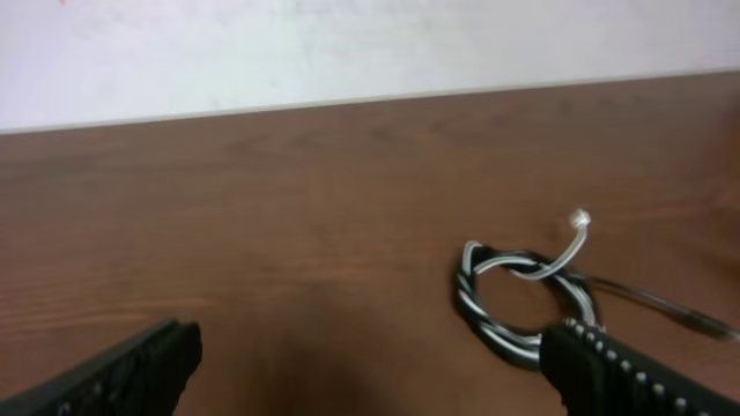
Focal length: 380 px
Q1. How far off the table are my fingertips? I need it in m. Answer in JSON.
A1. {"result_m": 0.205}

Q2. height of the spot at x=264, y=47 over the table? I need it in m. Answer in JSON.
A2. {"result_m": 0.094}

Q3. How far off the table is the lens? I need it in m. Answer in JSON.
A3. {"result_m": 0.295}

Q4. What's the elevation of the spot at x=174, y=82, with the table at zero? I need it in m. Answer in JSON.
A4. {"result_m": 0.055}

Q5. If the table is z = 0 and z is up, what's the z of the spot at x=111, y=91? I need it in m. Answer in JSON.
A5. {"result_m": 0.049}

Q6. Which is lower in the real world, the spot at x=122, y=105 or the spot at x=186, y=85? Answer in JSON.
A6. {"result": "spot at x=122, y=105"}

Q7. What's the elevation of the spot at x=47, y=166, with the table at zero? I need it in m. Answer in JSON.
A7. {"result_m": 0.000}

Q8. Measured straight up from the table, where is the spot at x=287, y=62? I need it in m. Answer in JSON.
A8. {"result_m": 0.072}

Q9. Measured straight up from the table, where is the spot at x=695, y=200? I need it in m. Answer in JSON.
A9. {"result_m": 0.000}

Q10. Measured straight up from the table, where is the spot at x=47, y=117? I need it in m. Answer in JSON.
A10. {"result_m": 0.019}

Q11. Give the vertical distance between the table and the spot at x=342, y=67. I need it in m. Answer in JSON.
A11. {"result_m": 0.058}

